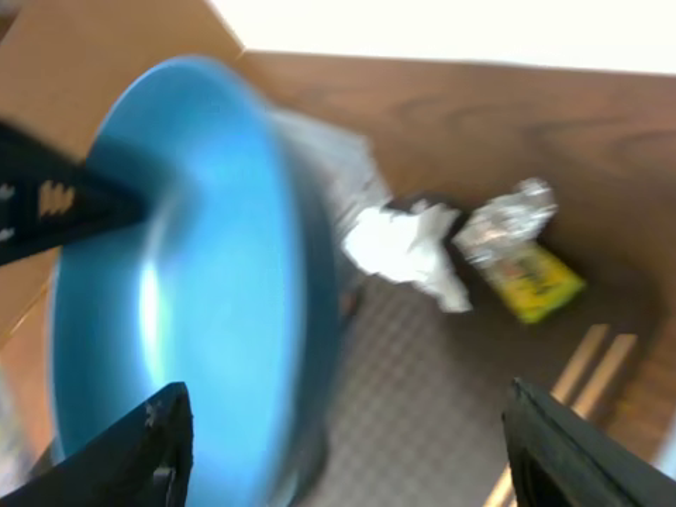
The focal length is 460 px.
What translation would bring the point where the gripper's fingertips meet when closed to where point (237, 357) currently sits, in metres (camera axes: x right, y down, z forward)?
(-0.046, 0.010, 0.104)

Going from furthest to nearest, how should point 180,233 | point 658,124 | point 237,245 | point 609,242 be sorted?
point 658,124 → point 609,242 → point 180,233 → point 237,245

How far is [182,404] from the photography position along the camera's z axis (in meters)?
0.09

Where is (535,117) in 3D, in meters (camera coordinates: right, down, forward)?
(0.231, -0.158, 0.523)

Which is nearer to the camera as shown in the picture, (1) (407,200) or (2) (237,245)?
(2) (237,245)

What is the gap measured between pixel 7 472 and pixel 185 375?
105.7 cm

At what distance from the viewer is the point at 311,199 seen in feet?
0.45

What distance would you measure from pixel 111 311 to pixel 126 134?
0.10m

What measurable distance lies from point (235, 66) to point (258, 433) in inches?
37.71

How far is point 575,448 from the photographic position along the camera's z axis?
0.06 metres

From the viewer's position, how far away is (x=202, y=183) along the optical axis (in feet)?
0.74

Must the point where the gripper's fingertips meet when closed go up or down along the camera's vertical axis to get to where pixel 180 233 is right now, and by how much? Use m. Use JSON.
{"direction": "up", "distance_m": 0.045}

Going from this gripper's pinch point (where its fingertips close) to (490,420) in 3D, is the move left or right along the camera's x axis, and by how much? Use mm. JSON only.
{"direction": "right", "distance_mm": 28}

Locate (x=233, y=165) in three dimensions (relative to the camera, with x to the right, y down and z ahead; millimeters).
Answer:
(-46, -38, 201)

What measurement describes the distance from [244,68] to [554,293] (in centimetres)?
80.7

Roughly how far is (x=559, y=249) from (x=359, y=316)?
0.21m

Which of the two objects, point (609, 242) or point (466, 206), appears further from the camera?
point (466, 206)

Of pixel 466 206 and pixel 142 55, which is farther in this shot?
pixel 142 55

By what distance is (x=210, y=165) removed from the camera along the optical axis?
218 mm

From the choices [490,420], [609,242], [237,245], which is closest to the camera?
[490,420]

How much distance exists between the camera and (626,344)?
14.05 inches

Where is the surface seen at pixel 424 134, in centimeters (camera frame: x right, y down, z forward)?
(11.5, -15.7, 59.9)

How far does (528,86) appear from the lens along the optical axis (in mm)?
552

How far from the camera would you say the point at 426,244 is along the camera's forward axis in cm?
48.2

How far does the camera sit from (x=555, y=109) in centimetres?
51.4

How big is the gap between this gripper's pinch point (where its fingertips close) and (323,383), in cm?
3.8

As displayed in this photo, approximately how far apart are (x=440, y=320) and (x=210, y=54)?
2.634 feet
